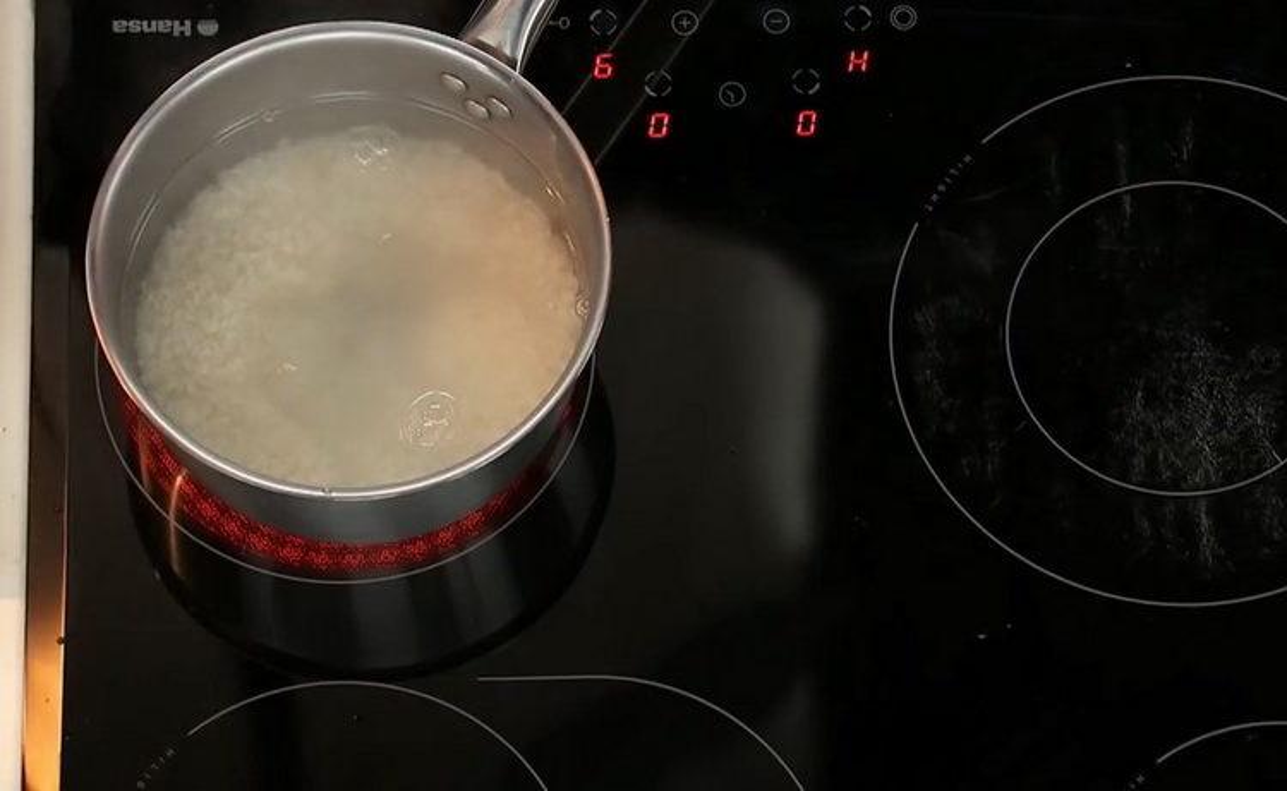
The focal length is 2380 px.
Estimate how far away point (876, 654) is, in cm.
81.0
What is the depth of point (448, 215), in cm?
82.3
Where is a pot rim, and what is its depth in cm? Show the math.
Location: (308, 36)
Edge pixels: (96, 196), (601, 330)
Size in the image = sqrt((601 - 96)^2 + (330 - 196)^2) = 522 px
Real size ≈ 16.3 cm
Distance = focal length * real size / size in the image = 2380 * 16.3 / 522 = 74.3 cm
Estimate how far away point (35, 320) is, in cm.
82.6
